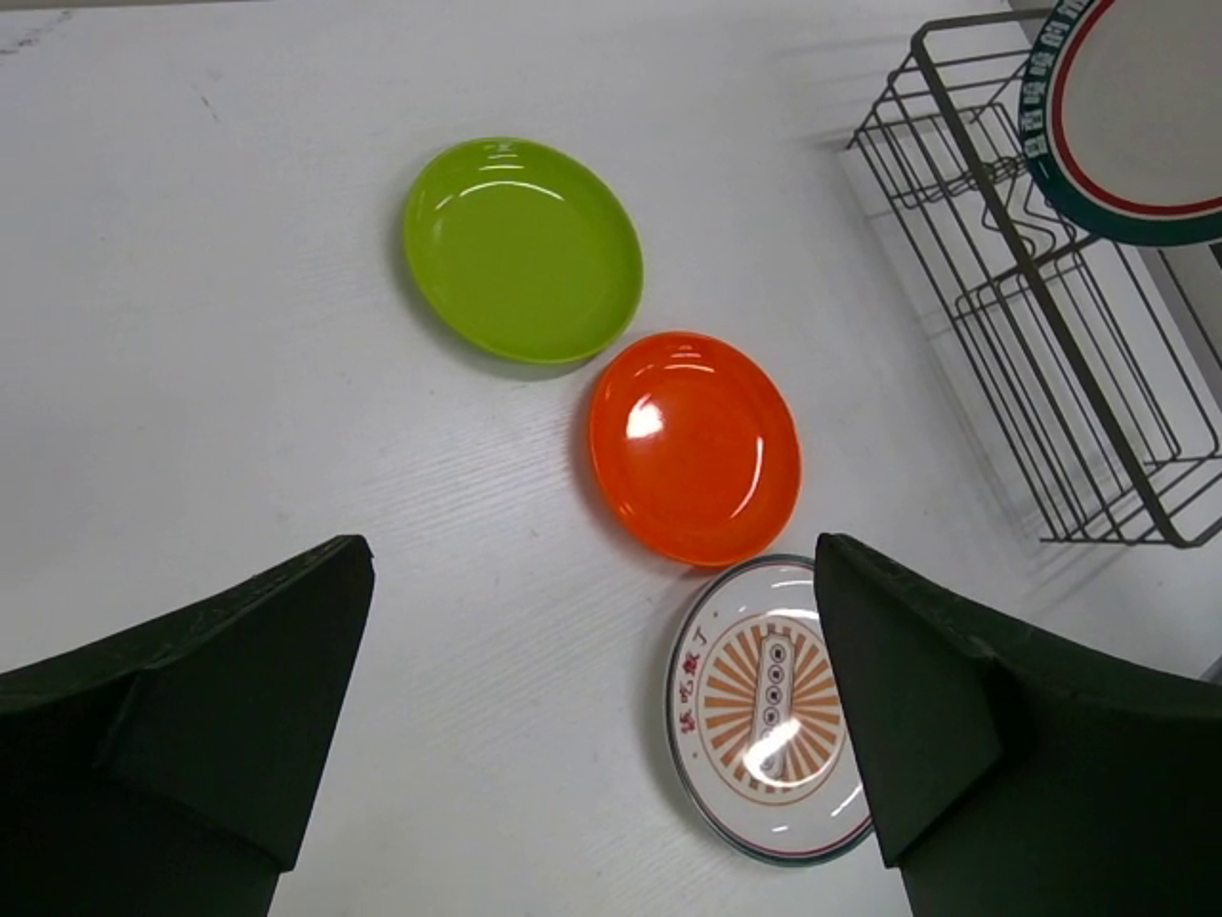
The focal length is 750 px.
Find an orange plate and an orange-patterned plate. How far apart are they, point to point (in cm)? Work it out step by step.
Orange plate: pixel (694, 438), depth: about 47.4 cm
Orange-patterned plate: pixel (760, 749), depth: about 44.4 cm
Difference across the image: about 19.0 cm
Depth difference = 47.4 - 44.4 = 3.0 cm
Distance = sqrt(difference across the image^2 + depth difference^2) = sqrt(19.0^2 + 3.0^2) = 19.2 cm
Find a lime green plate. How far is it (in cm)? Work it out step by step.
Pixel: (524, 249)
Edges: (409, 194), (634, 307)
Apparent size = sqrt((634 - 409)^2 + (307 - 194)^2) = 252 px
Physical size: about 14.9 cm
Depth = focal length * physical size / apparent size = 750 * 14.9 / 252 = 44.3 cm
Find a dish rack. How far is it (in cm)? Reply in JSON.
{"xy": [1127, 469], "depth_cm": 49.3}
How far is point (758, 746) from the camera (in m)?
0.444
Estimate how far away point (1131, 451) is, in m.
0.491
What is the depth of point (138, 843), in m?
0.079
